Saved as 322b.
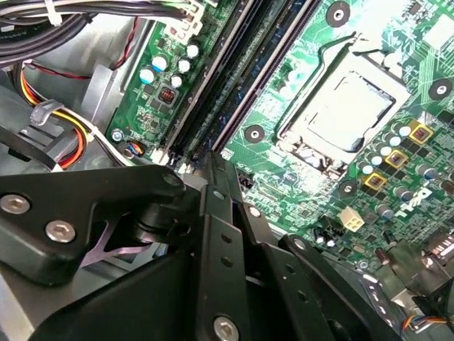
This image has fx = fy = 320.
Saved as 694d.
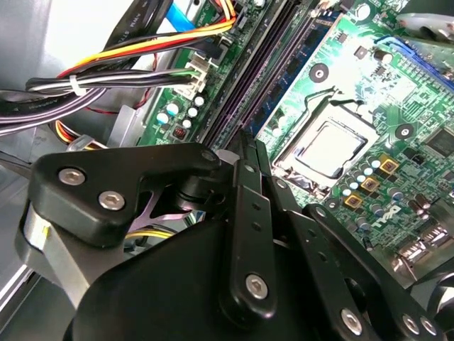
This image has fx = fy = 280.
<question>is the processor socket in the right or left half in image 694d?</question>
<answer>Right.</answer>
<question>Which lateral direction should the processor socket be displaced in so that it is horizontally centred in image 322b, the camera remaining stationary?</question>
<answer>Left.</answer>
